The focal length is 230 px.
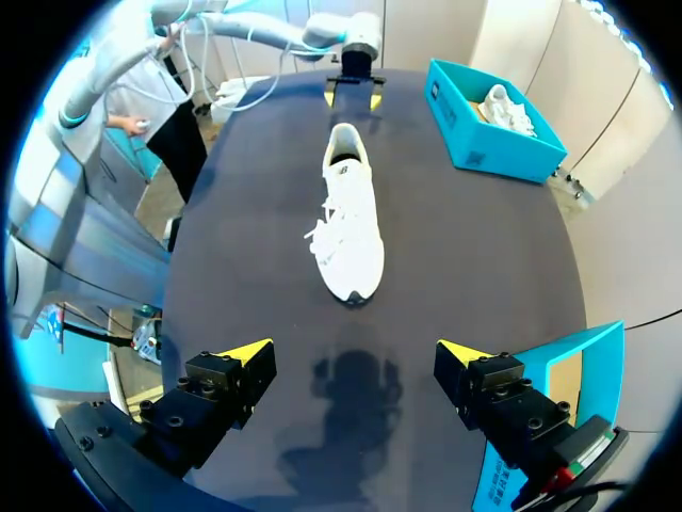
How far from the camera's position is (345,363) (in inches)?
12.57

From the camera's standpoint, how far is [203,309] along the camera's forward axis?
344 mm

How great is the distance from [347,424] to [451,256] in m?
0.33

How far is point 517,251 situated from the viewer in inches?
14.83

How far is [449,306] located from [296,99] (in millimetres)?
710

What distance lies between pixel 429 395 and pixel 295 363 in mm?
219

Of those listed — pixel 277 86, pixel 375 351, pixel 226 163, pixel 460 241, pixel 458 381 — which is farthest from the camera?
pixel 277 86

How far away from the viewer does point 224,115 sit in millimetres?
1539

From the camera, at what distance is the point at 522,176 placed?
432 mm

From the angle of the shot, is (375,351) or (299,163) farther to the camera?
(299,163)

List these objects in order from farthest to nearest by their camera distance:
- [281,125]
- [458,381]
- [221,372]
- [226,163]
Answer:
1. [281,125]
2. [226,163]
3. [458,381]
4. [221,372]

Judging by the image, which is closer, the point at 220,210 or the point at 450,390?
the point at 450,390

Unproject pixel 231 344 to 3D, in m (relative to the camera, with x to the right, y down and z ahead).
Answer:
(-0.214, 0.140, 0.326)

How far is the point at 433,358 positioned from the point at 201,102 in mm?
3348

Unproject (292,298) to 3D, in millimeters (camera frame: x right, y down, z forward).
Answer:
(-104, 58, 354)

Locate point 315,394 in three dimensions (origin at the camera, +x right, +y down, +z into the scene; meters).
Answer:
(-0.062, 0.204, 0.303)

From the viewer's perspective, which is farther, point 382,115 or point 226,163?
point 382,115

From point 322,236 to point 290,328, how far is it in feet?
0.51

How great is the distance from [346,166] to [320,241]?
0.401 feet

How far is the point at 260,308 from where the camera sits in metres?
0.35

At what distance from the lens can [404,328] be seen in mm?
336

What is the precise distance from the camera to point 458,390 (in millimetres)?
80

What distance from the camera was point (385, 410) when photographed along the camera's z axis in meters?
0.29
